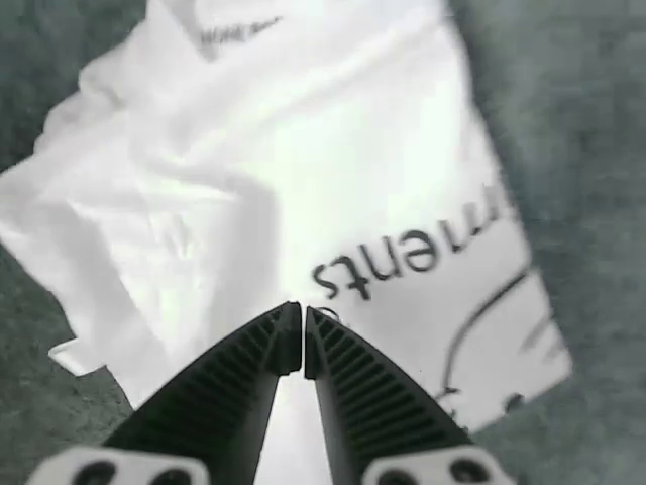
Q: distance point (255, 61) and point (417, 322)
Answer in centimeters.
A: About 11.4 centimeters
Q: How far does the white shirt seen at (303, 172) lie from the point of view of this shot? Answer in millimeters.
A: About 162 millimeters
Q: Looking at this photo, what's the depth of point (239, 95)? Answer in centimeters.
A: About 15.4 centimeters
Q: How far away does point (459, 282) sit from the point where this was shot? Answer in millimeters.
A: About 178 millimeters
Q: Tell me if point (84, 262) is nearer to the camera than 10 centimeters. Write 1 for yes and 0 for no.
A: 0
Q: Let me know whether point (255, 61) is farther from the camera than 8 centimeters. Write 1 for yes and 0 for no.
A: 1
